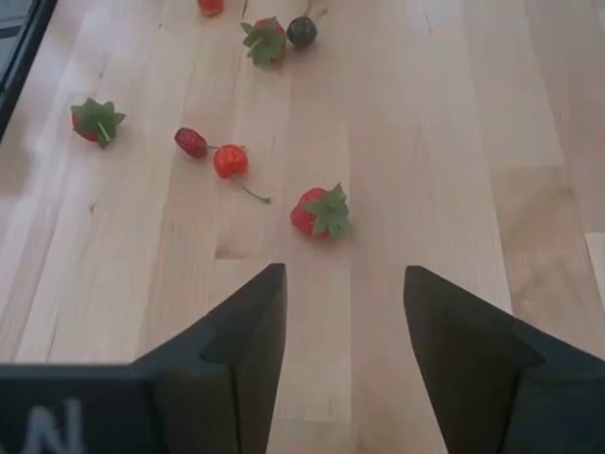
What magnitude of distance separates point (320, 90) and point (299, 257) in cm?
14.2

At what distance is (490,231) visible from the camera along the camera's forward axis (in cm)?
25.3

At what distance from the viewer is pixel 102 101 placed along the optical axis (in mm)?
373

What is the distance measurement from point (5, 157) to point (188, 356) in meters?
0.407

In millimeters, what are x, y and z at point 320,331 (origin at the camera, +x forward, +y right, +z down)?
(249, 11, 63)

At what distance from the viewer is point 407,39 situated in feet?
1.087

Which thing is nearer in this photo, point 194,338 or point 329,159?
point 194,338

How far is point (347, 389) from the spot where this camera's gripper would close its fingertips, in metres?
0.145

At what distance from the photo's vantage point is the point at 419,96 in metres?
0.306

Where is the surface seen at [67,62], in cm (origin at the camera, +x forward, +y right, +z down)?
(40.7, -23.4, -16.4)

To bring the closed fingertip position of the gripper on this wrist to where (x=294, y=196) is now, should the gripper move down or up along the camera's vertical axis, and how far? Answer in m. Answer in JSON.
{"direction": "up", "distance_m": 0.040}

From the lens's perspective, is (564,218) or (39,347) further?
(39,347)

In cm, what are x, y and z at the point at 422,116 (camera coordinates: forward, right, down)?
(29.8, 8.8, -8.1)

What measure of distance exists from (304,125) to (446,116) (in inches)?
4.14

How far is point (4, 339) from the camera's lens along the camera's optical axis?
292 millimetres

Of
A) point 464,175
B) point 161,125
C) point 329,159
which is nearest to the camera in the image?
point 464,175

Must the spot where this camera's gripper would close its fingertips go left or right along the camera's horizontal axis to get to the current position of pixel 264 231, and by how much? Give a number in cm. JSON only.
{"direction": "left", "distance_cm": 3.8}

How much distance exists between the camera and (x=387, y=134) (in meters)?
0.298

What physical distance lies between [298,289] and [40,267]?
7.96 inches

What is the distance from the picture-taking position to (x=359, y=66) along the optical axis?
329mm

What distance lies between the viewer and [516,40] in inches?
12.16

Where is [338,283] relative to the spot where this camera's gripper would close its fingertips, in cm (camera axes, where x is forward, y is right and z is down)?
(15.0, 1.1, 1.7)

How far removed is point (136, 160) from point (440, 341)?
310 millimetres

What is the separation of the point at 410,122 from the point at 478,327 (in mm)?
250

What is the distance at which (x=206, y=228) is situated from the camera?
29.5cm

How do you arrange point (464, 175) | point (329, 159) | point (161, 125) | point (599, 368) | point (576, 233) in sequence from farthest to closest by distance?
point (161, 125) → point (329, 159) → point (464, 175) → point (576, 233) → point (599, 368)
